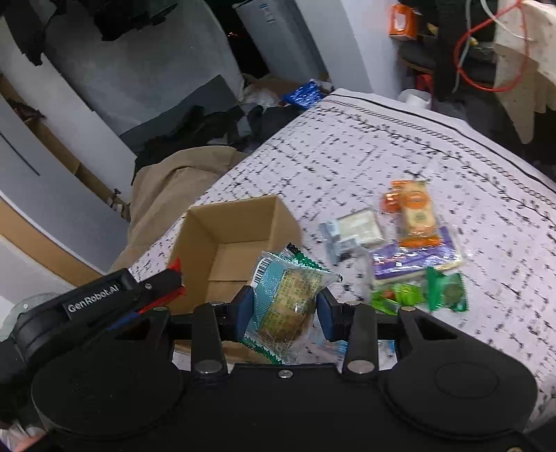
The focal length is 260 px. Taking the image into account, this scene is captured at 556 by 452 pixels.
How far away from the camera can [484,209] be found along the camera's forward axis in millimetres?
266

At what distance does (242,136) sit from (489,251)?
1.289m

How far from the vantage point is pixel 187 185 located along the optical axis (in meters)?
0.718

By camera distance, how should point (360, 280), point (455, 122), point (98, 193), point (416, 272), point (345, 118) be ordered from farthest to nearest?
point (98, 193), point (345, 118), point (455, 122), point (360, 280), point (416, 272)

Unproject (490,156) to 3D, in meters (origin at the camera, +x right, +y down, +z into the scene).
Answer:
(0.308, -0.108, 0.287)

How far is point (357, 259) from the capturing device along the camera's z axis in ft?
1.037

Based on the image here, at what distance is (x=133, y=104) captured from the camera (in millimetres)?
1408

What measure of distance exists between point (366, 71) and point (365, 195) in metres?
0.647

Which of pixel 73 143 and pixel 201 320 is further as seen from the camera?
pixel 73 143

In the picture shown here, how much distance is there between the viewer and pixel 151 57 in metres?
1.283

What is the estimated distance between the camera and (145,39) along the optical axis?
1.176m

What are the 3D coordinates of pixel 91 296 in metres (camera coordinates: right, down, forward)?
(-0.092, 0.033, 0.094)

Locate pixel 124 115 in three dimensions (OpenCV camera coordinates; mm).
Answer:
(-1115, -774, 1410)

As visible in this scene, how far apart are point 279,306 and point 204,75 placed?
1936 millimetres

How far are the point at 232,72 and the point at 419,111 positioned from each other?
1711 millimetres

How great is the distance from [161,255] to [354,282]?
38.4 centimetres

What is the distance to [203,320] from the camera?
0.080 meters

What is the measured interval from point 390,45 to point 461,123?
0.620 meters

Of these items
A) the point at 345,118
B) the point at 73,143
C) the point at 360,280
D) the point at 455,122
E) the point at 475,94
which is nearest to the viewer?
the point at 360,280

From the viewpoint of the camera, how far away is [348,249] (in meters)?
0.306

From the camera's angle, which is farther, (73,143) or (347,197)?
(73,143)

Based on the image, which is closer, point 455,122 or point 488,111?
point 455,122

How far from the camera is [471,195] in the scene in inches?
11.14
